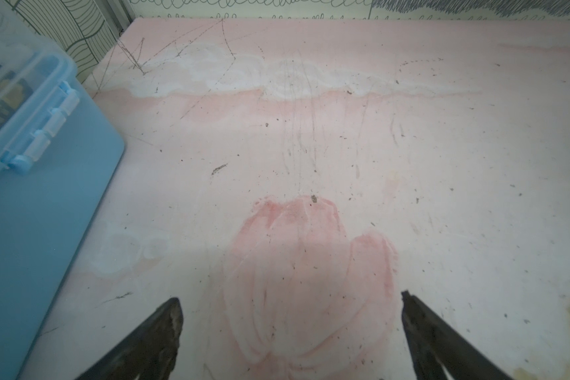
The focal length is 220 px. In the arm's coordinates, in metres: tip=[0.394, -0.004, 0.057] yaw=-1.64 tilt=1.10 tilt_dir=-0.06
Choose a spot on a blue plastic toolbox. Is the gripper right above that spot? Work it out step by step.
Blue plastic toolbox: at (30, 231)
Going straight down, the gripper lands at: (294, 323)
Gap right in the image ≈ -0.142 m
Gap up in the image ≈ 0.035 m
Image right, in the arm's axes = (cos(yaw), sin(yaw)) = (cos(-1.64), sin(-1.64)) = (-0.069, -0.998)
Image up, in the arm's axes = (-sin(yaw), cos(yaw)) = (0.998, -0.069)
Move = gap right × image right + gap up × image up = -0.142 × (-0.069, -0.998) + 0.035 × (0.998, -0.069) = (0.045, 0.139) m
Target = tip + move = (0.394, -0.004) + (0.045, 0.139) = (0.439, 0.135) m
Length of the move = √(0.045² + 0.139²) = 0.146 m
Lined up (within 0.02 m)? 0.146 ≥ 0.02, so no
